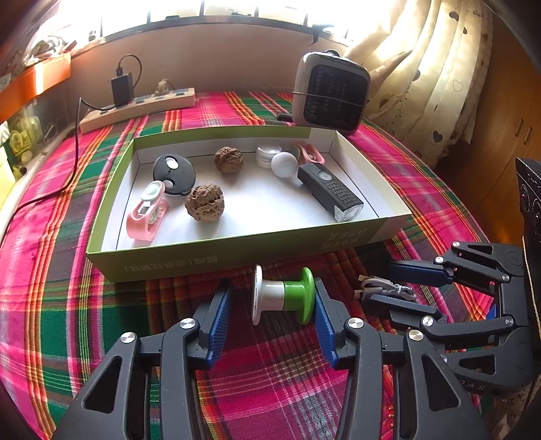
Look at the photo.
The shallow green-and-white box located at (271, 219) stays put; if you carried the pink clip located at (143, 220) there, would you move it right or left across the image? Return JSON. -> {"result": "right"}
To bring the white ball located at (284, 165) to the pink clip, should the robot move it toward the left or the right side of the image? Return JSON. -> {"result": "left"}
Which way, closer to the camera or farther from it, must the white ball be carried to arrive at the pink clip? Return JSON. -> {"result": "closer"}
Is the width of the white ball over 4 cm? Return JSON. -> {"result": false}
